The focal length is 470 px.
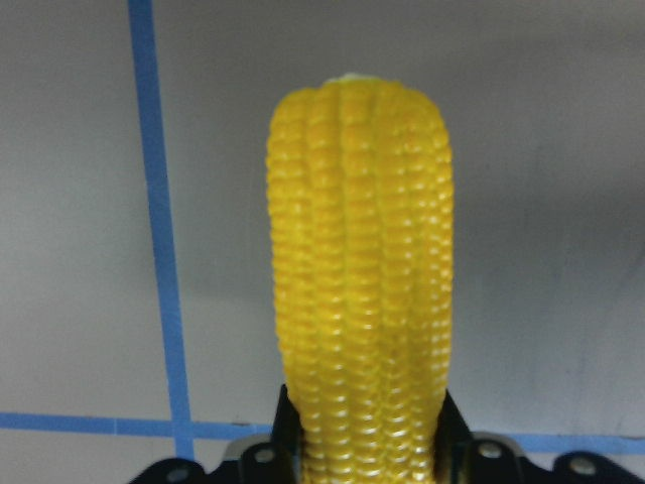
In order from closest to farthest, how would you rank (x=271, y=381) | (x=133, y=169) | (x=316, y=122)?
1. (x=316, y=122)
2. (x=133, y=169)
3. (x=271, y=381)

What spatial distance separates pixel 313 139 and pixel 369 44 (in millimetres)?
90

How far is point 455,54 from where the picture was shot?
0.181m

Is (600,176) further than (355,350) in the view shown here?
Yes

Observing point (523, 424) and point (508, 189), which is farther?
point (523, 424)

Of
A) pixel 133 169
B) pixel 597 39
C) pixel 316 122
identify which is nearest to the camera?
pixel 316 122

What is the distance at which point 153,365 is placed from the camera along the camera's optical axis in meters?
0.224

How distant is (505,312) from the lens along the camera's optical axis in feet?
0.675

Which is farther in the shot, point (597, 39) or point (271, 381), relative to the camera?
point (271, 381)

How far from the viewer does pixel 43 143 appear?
0.659 feet

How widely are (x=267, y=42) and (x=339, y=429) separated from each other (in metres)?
0.145

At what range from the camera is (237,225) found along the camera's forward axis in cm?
20.4

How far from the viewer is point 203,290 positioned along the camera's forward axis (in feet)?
0.698

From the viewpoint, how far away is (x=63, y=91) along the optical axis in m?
0.195

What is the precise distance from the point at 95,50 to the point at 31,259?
99 millimetres

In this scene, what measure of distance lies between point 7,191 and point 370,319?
184 mm

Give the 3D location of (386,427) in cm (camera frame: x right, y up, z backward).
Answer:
(1.6, -4.9, -12.4)

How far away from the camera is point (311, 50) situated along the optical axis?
0.184 metres

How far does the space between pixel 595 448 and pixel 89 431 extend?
24.8 cm

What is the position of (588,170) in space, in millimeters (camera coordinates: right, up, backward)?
(106, 28, -189)

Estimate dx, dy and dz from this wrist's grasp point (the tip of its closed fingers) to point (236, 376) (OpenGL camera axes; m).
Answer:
(-0.055, -0.006, -0.062)

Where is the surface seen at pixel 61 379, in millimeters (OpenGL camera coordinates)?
(-131, -68, -230)

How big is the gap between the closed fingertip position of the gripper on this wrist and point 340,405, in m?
0.042

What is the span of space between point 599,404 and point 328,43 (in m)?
0.200

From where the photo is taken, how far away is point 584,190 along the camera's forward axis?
19.1 cm

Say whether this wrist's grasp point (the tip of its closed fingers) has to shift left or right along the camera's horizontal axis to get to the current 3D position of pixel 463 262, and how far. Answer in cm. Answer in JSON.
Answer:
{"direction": "right", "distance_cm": 4.7}

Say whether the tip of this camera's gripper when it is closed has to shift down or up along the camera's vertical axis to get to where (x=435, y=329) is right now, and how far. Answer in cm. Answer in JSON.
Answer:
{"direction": "up", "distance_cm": 3.6}
